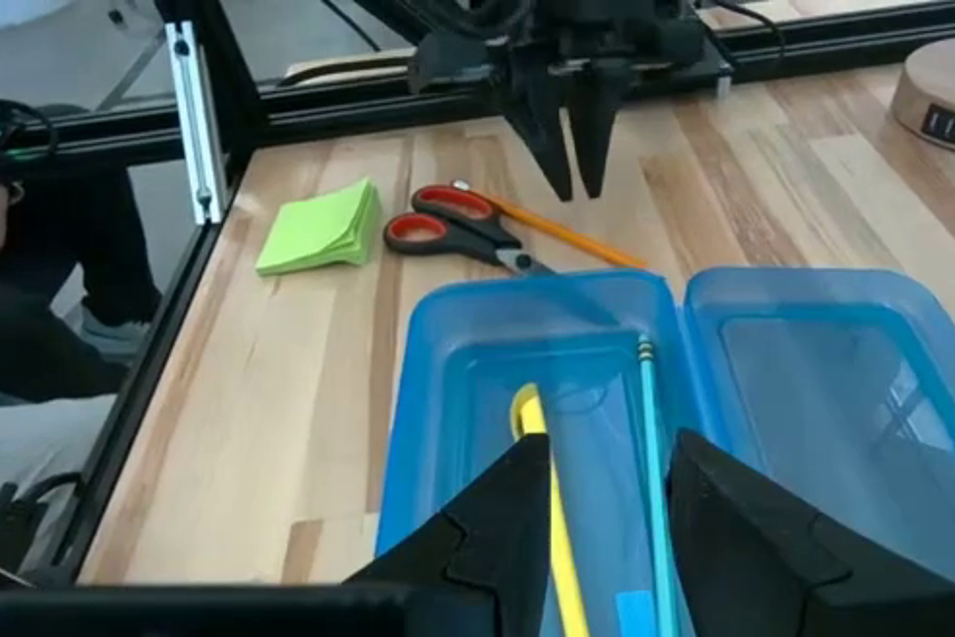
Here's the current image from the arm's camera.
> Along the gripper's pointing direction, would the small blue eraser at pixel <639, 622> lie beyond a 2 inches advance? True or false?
true
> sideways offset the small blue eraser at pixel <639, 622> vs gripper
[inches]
right 1.0
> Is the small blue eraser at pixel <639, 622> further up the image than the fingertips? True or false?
false
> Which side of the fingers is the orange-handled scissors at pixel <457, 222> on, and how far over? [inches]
left 3.0
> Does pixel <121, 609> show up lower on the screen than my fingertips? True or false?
true
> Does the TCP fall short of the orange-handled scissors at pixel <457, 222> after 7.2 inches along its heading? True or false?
true
